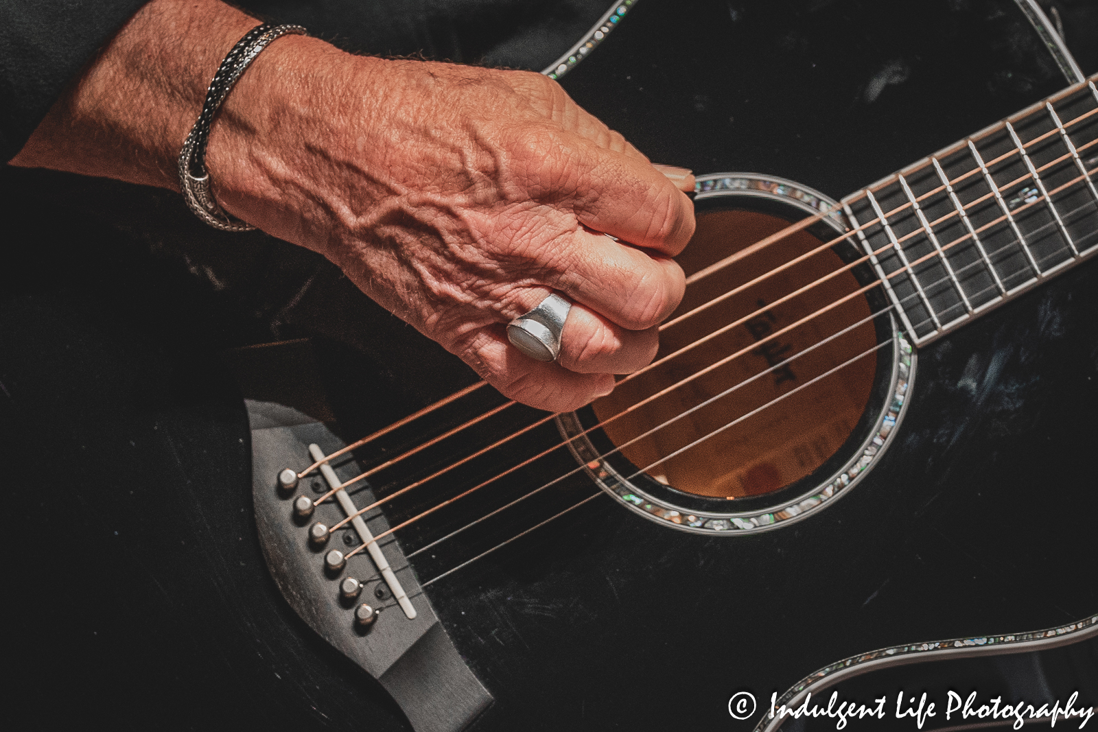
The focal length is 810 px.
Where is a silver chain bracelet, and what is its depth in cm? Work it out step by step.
Position in the image: (201, 128)
Opposite edges: (195, 214), (254, 27)
Size in the image = √((254 − 195)² + (214 − 27)²) = 196 px
Physical size ≈ 5.7 cm
Depth = focal length × physical size / size in the image = 810 × 5.7 / 196 = 23.6 cm
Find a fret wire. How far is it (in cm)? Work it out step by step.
Position in the image: (902, 254)
Opposite edges: (867, 190), (940, 327)
Size in the image = √((940 − 867)² + (327 − 190)²) = 155 px
Physical size ≈ 5.8 cm
Depth = focal length × physical size / size in the image = 810 × 5.8 / 155 = 30.3 cm
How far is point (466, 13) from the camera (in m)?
0.29
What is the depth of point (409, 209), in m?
0.23
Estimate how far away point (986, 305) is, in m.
0.31
